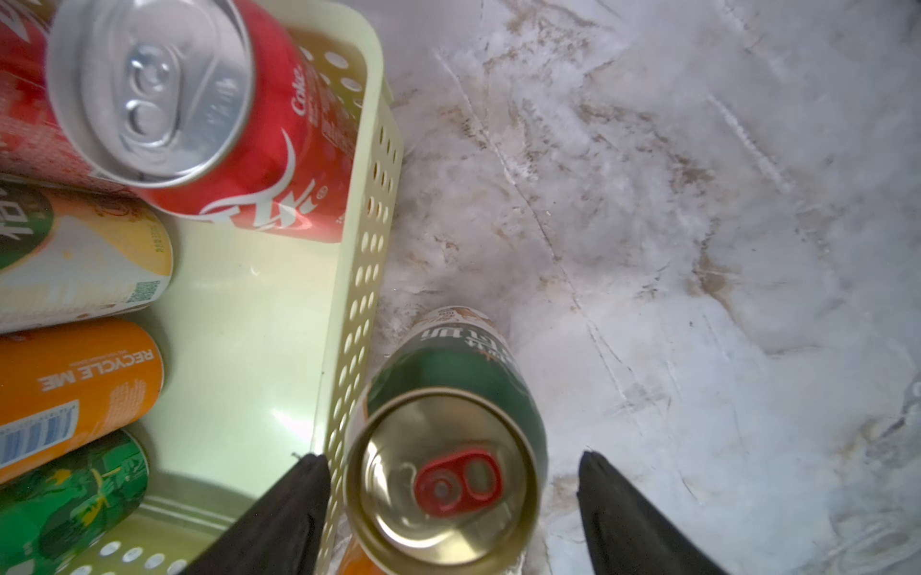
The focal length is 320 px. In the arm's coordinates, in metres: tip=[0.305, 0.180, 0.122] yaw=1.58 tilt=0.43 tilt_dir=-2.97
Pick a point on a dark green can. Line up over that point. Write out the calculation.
Dark green can: pixel (443, 422)
Spot straight below the gripper: (455, 470)
Error right in the image ≈ -0.003 m
Error up in the image ≈ 0.016 m
Image right, in the arm's axes = (cos(yaw), sin(yaw)) = (cos(1.58), sin(1.58)) = (-0.009, 1.000)
Image up, in the arm's axes = (-sin(yaw), cos(yaw)) = (-1.000, -0.009)
Move = error right × image right + error up × image up = -0.003 × (-0.009, 1.000) + 0.016 × (-1.000, -0.009) = (-0.016, -0.003) m
New position = tip + move = (0.305, 0.180) + (-0.016, -0.003) = (0.289, 0.177) m
Distance to move = √((-0.016)² + (-0.003)²) = 0.016 m
Lined up to begin with (within 0.02 m)? 0.016 < 0.02, so yes
